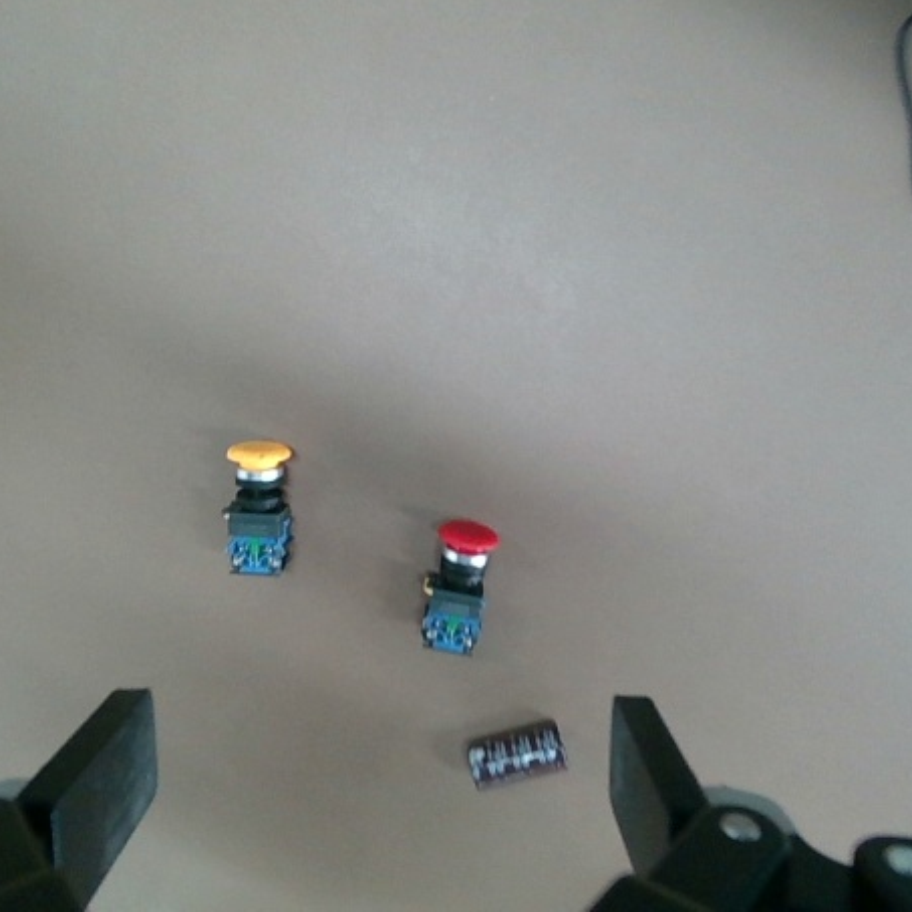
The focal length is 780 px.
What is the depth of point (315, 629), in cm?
51.7
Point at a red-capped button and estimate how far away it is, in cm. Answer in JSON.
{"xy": [462, 586], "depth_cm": 48.5}
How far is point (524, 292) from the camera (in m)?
0.481
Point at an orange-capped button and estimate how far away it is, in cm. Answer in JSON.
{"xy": [260, 504], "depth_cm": 47.8}
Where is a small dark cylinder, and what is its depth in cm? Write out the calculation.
Position in the image: (514, 753)
Endpoints: (468, 766), (561, 742)
Span in the image = √((561 - 468)² + (766 - 742)²) = 96 px
True span ≈ 6.3 cm
Depth = focal length · true span / span in the image = 780 · 6.3 / 96 = 51.2 cm
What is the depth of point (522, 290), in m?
0.481
